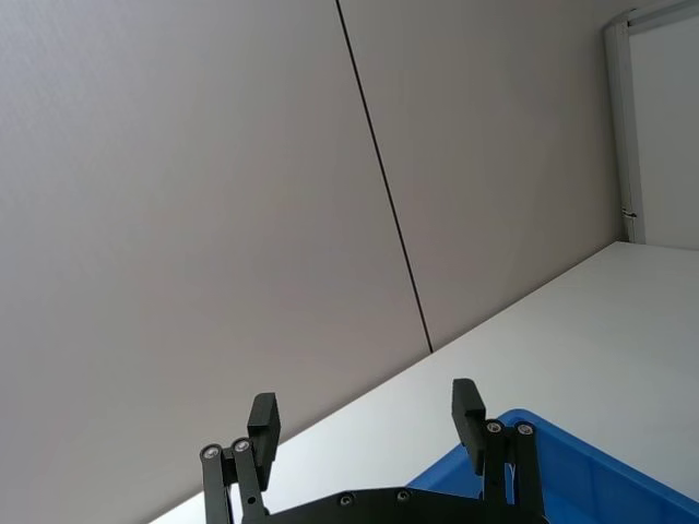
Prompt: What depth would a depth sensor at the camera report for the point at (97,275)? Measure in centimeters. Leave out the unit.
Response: 40.7

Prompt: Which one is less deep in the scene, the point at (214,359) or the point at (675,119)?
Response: point at (214,359)

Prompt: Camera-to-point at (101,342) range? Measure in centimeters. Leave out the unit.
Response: 41.6

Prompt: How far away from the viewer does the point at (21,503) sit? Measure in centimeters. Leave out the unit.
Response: 40.1

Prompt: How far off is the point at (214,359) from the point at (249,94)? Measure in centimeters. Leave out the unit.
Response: 28.8

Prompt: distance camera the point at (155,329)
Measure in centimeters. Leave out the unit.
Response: 43.8

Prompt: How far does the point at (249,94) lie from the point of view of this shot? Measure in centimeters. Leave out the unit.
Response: 45.1

